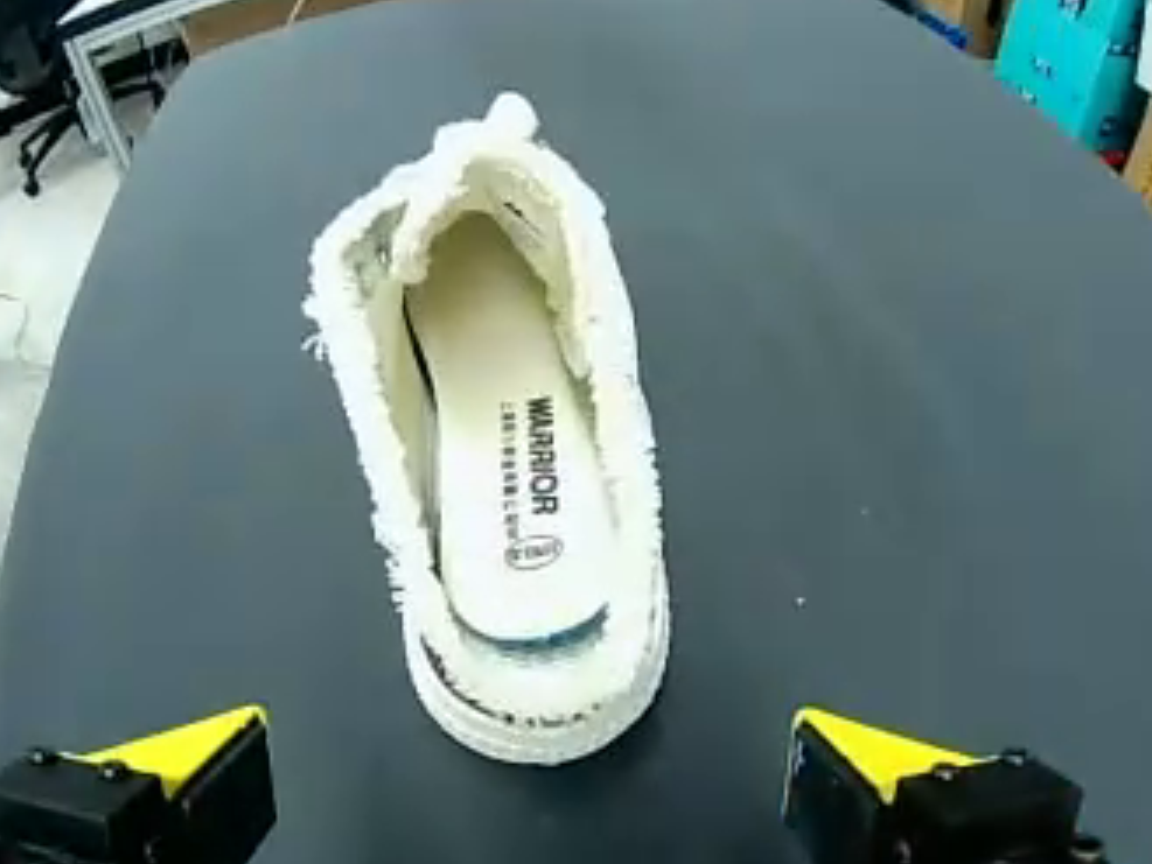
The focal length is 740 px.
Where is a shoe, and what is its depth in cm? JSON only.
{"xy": [512, 634], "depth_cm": 19.2}
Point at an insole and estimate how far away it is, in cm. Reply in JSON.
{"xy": [526, 536], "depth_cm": 20.9}
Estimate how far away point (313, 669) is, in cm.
22.3
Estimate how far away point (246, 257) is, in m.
0.368
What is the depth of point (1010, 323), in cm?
29.2
